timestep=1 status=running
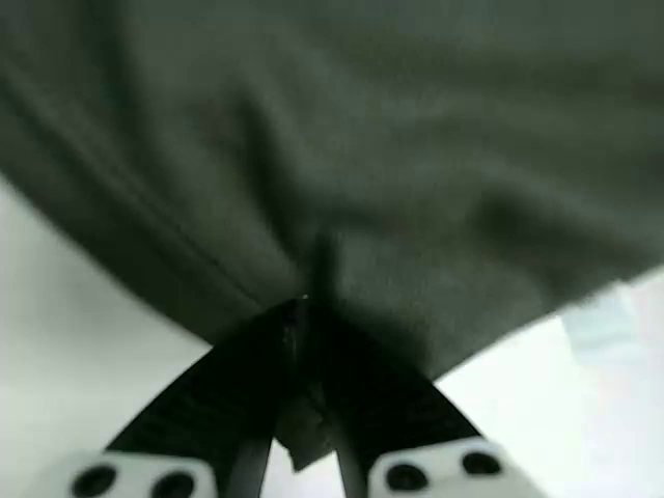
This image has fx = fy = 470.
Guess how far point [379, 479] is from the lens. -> 2.7in
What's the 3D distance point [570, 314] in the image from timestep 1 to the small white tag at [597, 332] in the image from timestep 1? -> 0.5in
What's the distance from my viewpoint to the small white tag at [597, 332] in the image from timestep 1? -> 5.5in
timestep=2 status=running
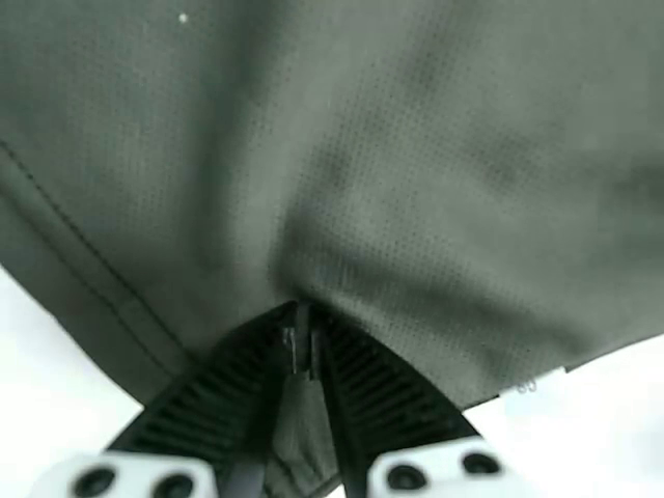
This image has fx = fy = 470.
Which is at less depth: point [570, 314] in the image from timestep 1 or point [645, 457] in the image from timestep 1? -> Point [570, 314] in the image from timestep 1
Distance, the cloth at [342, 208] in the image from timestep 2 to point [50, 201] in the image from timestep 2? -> 2.8in
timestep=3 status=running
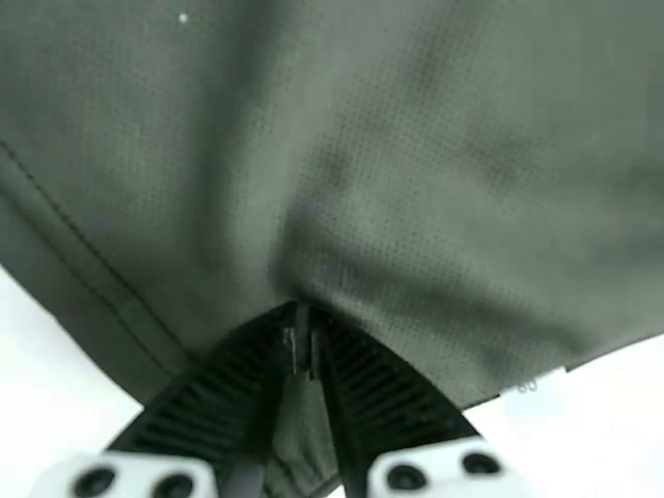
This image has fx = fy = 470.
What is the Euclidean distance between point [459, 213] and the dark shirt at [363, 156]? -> 1.1in
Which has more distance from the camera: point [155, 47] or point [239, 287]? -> Point [239, 287]
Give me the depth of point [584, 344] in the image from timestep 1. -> 5.6in
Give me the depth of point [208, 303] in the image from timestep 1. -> 5.1in
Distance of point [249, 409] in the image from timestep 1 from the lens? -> 3.5in
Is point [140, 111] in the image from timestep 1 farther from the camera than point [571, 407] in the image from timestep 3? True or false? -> False
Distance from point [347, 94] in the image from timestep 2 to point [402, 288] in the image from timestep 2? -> 2.0in
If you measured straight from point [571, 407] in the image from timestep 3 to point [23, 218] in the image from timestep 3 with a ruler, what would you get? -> 6.1in
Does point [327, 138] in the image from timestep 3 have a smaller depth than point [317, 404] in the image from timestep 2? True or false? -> True
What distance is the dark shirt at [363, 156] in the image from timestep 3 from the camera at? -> 4.3in
